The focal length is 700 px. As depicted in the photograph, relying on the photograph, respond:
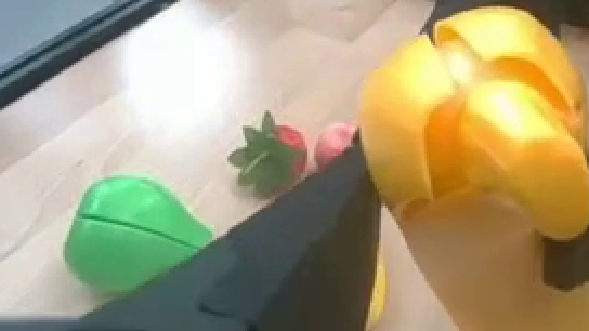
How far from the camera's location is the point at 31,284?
1.144ft

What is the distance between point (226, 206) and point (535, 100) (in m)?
0.313

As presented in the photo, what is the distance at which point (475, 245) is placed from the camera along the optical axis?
9.1cm

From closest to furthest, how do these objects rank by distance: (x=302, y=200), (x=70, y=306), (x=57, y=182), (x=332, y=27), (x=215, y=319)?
(x=215, y=319) < (x=302, y=200) < (x=70, y=306) < (x=57, y=182) < (x=332, y=27)

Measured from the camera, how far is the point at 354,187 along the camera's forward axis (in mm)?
91

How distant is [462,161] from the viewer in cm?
7.6

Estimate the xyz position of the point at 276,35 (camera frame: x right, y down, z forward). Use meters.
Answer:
(-0.012, -0.092, 0.500)

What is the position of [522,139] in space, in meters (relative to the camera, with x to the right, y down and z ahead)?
(0.023, -0.002, 0.068)

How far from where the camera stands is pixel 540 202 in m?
0.069

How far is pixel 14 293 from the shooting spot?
0.345 meters

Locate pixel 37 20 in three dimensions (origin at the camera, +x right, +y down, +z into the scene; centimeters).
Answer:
(-69.8, -41.2, 210.1)

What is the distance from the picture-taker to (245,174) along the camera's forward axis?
374mm

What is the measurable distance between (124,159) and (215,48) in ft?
0.380

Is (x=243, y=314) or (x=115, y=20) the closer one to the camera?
(x=243, y=314)

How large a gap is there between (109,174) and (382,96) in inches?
13.17

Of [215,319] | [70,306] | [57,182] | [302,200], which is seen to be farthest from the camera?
[57,182]

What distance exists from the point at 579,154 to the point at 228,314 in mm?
36

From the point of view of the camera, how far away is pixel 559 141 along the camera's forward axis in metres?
0.067

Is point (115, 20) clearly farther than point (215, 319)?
Yes

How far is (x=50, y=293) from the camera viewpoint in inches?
13.52

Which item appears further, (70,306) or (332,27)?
(332,27)

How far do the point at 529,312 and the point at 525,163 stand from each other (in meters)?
0.046

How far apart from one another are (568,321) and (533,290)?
0.012 meters
